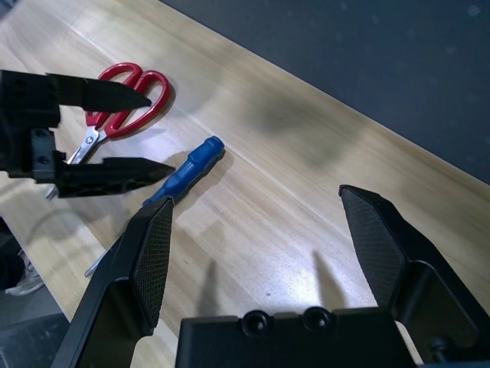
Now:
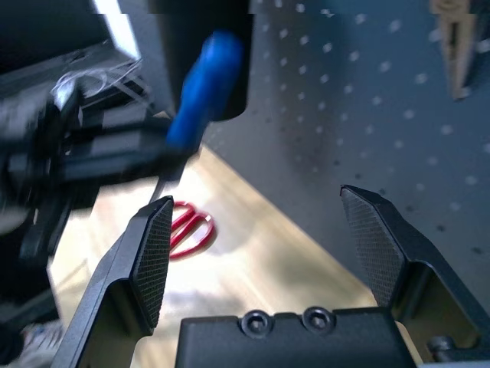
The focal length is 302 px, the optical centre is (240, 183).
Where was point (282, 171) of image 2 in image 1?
out of view
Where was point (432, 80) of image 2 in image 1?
out of view
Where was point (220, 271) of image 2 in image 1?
[187, 136]
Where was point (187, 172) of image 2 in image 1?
[122, 26]
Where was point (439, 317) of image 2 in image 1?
on the gripper
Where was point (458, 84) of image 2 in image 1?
out of view
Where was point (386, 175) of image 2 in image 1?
out of view
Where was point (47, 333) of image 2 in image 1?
hidden
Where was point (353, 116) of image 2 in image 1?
out of view
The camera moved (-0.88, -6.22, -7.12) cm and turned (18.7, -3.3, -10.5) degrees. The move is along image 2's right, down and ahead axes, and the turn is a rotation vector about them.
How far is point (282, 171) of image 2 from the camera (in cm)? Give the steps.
Same point in image 1: out of view, so can't triangulate
Depth ≈ 34.3 cm
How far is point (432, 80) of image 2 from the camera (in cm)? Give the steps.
Same point in image 1: out of view, so can't triangulate
Depth ≈ 16.2 cm
